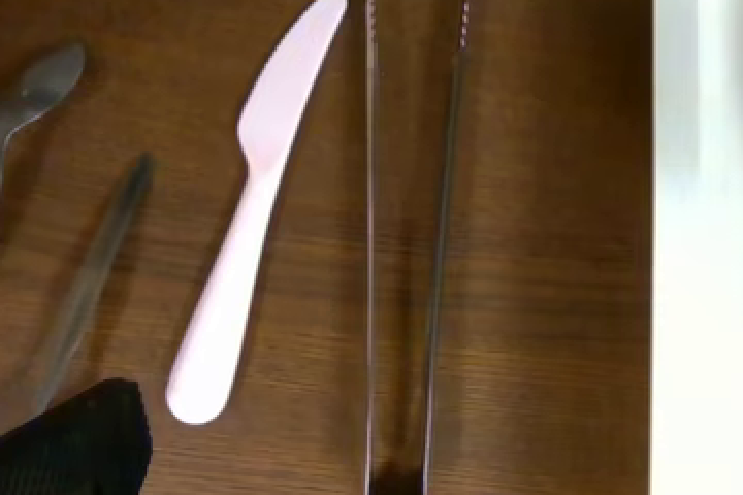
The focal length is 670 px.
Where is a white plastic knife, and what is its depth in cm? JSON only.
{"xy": [203, 378], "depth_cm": 24.0}
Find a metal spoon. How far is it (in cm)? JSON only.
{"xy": [42, 89], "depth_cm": 25.5}
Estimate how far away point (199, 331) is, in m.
0.243
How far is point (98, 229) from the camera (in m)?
0.249
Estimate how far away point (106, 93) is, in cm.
25.8
